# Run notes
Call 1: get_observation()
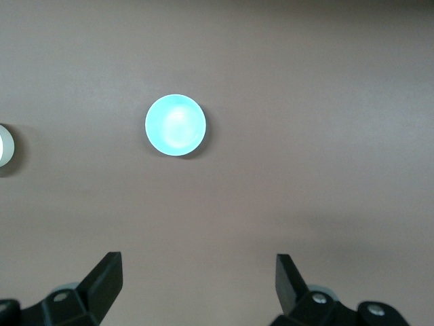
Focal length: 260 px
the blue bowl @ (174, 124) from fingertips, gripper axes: 7.8 cm left; 9.5 cm up; 41.0 cm forward
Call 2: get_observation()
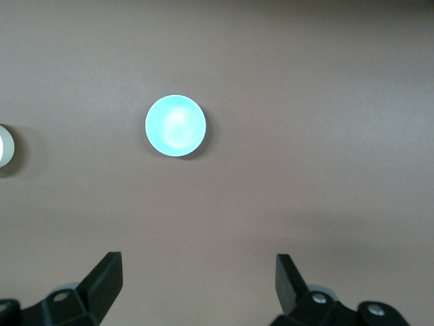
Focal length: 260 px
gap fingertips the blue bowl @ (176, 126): 42.7 cm
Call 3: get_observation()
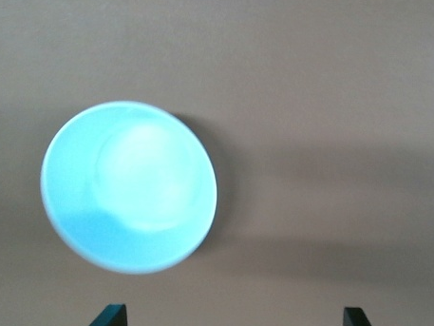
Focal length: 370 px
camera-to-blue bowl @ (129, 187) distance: 29.4 cm
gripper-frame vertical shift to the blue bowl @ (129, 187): 3.9 cm up
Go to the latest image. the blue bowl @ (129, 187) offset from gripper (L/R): 9.4 cm left
